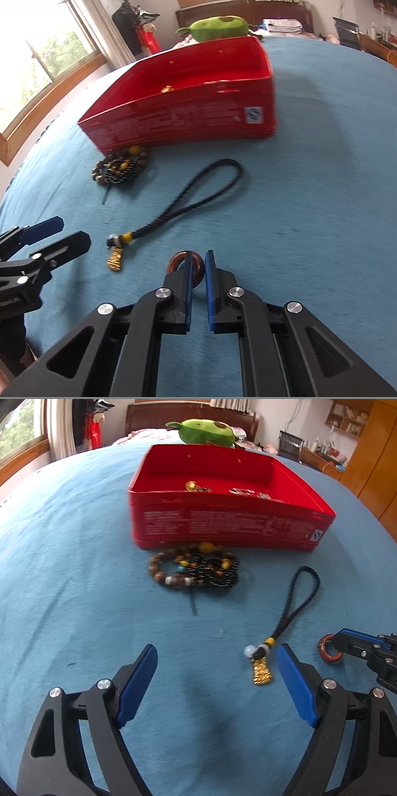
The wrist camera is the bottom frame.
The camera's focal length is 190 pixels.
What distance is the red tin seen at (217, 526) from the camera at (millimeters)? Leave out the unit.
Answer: 182
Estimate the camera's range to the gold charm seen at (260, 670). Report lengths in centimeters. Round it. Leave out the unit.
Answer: 14
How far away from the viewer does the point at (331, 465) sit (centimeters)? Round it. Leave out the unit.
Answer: 139
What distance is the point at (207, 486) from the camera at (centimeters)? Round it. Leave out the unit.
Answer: 29
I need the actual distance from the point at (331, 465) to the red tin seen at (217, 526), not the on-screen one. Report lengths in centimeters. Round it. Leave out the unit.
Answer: 248
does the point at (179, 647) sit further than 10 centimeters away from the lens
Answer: yes
